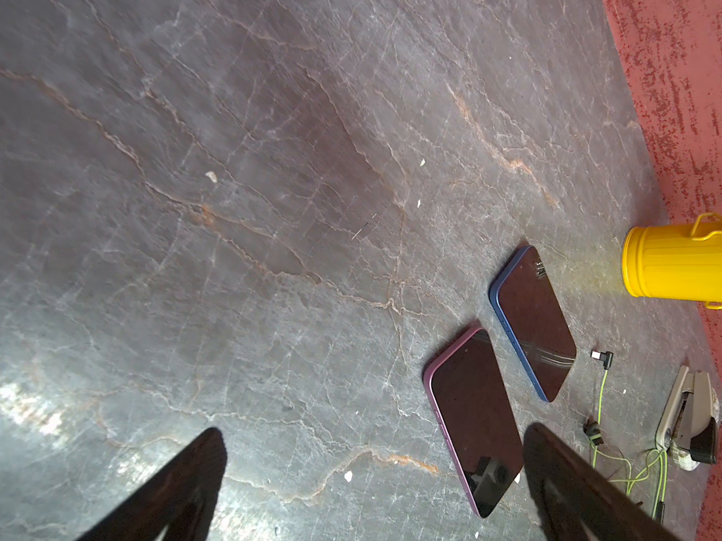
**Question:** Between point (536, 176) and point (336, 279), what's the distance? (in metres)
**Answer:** 0.237

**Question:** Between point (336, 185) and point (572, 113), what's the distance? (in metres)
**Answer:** 0.308

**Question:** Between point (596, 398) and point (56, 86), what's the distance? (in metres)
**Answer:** 0.525

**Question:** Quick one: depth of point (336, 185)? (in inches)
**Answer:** 7.6

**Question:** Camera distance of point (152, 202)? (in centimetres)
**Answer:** 14.9

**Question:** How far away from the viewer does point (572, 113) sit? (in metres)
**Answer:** 0.328

